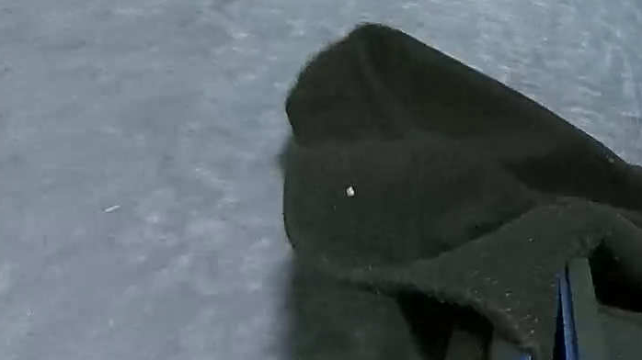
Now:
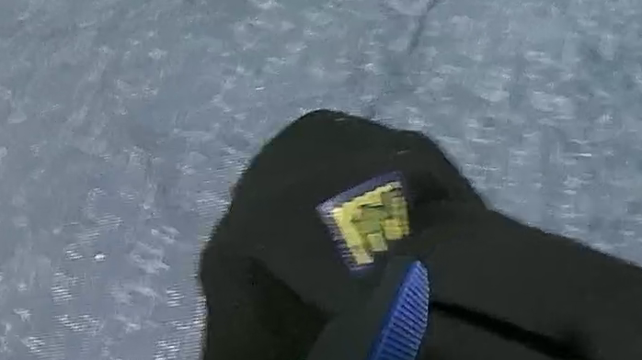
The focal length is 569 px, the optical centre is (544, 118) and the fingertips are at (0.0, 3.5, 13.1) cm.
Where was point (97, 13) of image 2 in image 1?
[107, 32]
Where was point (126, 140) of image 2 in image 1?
[136, 125]
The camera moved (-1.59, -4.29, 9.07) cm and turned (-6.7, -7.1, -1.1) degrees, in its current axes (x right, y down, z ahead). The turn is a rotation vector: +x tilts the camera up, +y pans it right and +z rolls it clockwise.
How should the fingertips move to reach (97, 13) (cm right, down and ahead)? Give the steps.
Match in image 1: (107, 32)
Lens distortion: too large to triangulate
Estimated depth ≈ 22.7 cm
Right of the camera ≈ -23.5 cm
Down from the camera ≈ -5.6 cm
From the fingertips = (right, down, depth) − fingertips = (-23.5, -5.6, 22.7) − (0.0, 3.5, 13.1) = (-23.5, -9.1, 9.6) cm
Between the fingers? no
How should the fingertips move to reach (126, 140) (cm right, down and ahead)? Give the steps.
Match in image 1: (136, 125)
Lens distortion: too large to triangulate
Estimated depth ≈ 20.7 cm
Right of the camera ≈ -18.9 cm
Down from the camera ≈ 1.0 cm
From the fingertips = (right, down, depth) − fingertips = (-18.9, 1.0, 20.7) − (0.0, 3.5, 13.1) = (-18.9, -2.5, 7.6) cm
Between the fingers? no
